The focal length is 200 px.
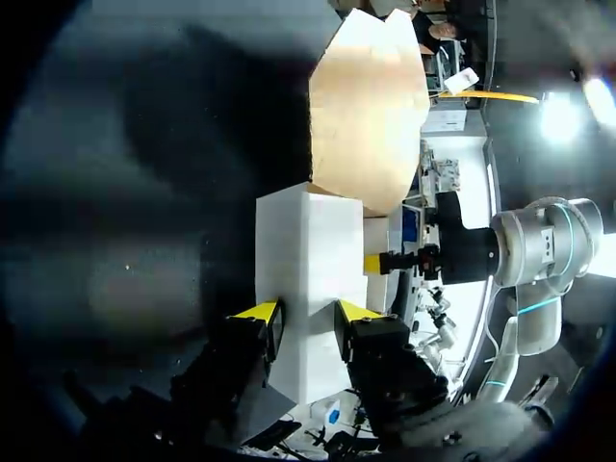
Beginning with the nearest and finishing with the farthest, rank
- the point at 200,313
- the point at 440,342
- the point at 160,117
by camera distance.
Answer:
the point at 160,117, the point at 200,313, the point at 440,342

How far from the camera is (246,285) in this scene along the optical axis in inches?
4.65

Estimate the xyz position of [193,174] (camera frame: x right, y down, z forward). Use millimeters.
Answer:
(-58, -26, 88)

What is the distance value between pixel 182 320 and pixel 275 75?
0.183 m

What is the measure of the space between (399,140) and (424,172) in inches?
183.84

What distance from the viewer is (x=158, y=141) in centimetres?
6.9

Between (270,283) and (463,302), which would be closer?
(270,283)

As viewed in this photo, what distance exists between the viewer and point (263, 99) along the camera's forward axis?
0.406 ft

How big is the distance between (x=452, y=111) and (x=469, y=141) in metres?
1.318

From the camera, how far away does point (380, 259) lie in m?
0.244

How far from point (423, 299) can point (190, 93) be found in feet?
16.046

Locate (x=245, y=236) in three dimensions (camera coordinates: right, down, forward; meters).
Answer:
(-0.038, 0.006, 0.118)

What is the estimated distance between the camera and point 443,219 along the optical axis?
0.198 meters

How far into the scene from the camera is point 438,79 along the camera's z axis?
7.358 feet

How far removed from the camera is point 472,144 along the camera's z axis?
138.07 inches

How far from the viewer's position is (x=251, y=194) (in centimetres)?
12.2

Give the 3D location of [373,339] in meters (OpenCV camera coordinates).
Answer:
(0.025, 0.044, 0.067)

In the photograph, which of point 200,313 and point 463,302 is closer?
point 200,313

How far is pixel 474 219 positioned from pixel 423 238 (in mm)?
1535

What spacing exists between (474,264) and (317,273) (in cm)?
19.8

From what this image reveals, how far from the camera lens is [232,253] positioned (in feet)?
0.361

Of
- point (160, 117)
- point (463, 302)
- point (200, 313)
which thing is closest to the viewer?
point (160, 117)

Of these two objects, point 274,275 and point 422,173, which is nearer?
point 274,275
